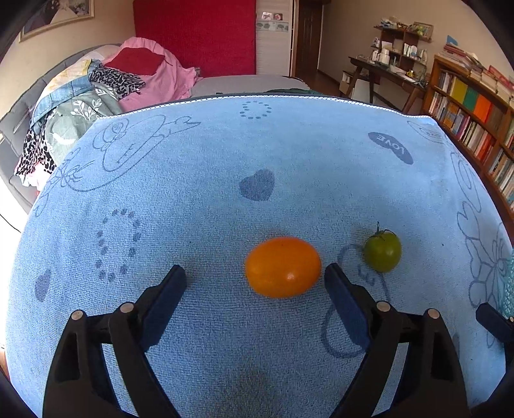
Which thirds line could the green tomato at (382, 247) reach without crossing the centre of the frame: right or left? right
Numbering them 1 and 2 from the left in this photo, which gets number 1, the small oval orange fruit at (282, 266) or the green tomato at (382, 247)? the small oval orange fruit
